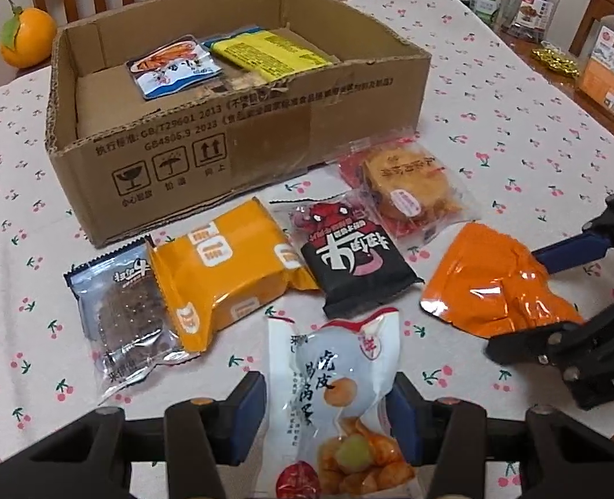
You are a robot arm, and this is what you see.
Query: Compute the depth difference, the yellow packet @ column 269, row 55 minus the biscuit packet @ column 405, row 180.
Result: 8.2 cm.
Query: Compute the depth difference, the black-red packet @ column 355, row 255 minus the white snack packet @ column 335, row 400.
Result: 8.7 cm.
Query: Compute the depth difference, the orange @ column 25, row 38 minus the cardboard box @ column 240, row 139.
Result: 14.7 cm.
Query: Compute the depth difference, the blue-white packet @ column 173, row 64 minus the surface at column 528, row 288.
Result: 13.9 cm.
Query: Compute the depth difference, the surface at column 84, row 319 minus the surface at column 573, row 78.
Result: -26.3 cm.
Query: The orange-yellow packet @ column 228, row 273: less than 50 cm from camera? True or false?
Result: True.
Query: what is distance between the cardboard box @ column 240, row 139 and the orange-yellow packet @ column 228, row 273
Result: 8.5 cm.
